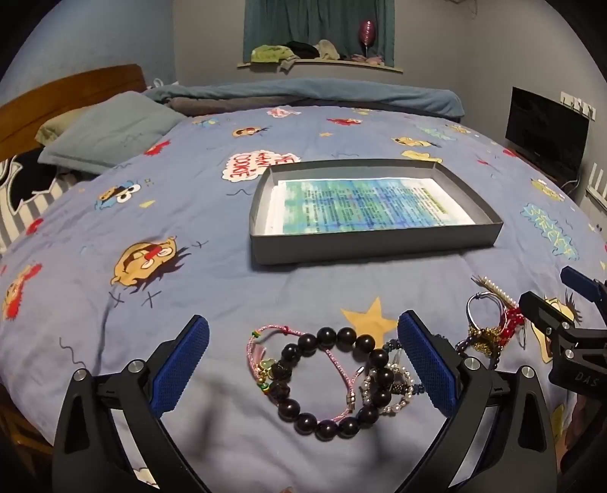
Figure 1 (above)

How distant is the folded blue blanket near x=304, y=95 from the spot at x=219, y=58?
57.3 inches
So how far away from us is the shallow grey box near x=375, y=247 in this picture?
8.5 inches
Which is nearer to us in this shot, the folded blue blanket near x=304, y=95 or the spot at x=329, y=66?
the folded blue blanket near x=304, y=95
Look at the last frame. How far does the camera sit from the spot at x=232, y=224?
11.2 inches
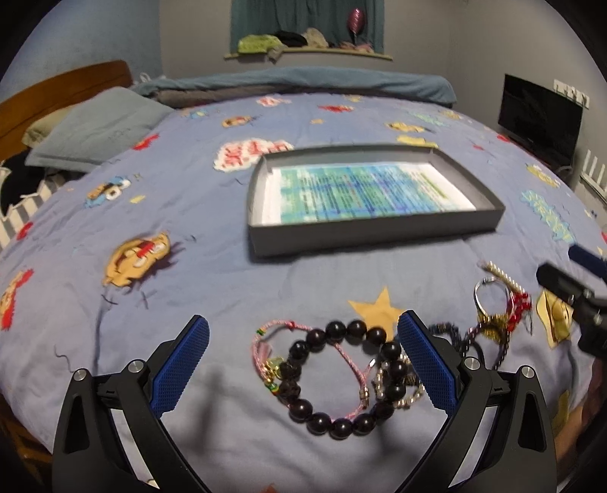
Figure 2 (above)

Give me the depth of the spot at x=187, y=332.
3.5 inches
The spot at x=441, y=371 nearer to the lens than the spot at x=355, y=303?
yes
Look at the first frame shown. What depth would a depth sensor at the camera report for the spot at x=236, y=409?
5.1 inches
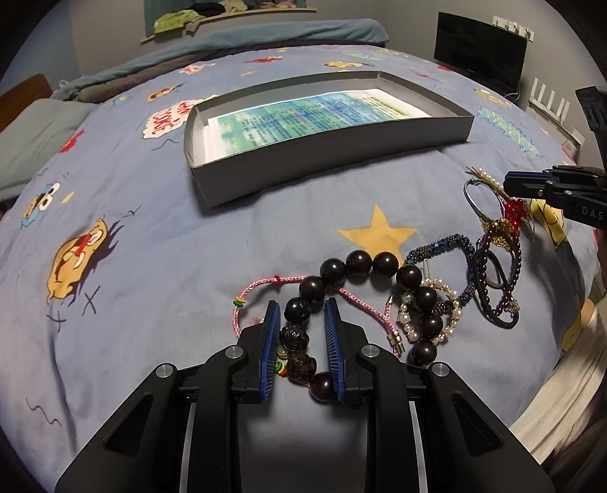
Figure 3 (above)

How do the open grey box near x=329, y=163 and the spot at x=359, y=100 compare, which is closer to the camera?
the open grey box near x=329, y=163
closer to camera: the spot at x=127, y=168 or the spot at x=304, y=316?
the spot at x=304, y=316
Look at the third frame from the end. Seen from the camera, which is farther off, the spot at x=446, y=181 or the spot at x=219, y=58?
the spot at x=219, y=58
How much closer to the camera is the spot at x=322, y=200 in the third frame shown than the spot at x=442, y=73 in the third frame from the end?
56.7 inches
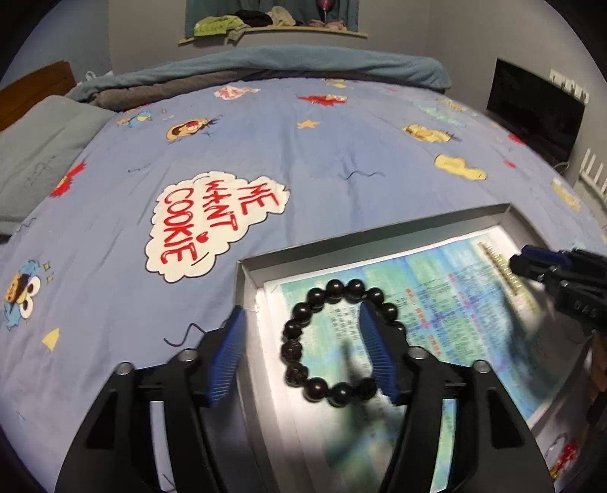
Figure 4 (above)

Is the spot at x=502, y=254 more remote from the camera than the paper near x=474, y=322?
yes
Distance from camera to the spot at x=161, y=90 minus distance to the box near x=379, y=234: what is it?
17.4 inches
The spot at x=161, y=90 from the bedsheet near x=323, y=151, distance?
31.6 inches
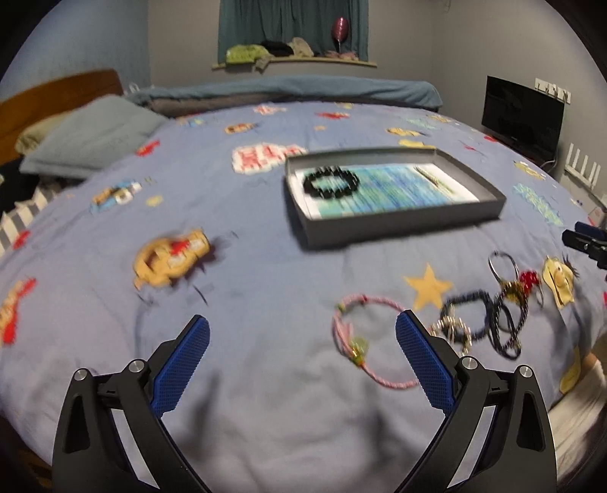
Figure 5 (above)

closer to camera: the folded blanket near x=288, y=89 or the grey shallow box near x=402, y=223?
the grey shallow box
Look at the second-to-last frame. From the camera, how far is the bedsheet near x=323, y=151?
12.1 inches
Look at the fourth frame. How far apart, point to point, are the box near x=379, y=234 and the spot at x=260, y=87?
28.4 inches
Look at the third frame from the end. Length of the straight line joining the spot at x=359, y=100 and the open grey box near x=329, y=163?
7.4 inches
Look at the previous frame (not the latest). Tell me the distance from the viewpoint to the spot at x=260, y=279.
6.4 inches
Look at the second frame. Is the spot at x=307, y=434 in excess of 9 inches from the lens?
no
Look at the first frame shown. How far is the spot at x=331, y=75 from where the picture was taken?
70.0 inches
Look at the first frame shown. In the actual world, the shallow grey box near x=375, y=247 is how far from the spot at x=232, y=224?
6.9 inches
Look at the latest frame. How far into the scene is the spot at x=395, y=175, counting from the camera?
13.8 inches
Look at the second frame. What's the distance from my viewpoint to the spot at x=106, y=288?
7.0 inches
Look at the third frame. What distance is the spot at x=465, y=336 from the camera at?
4.3 inches
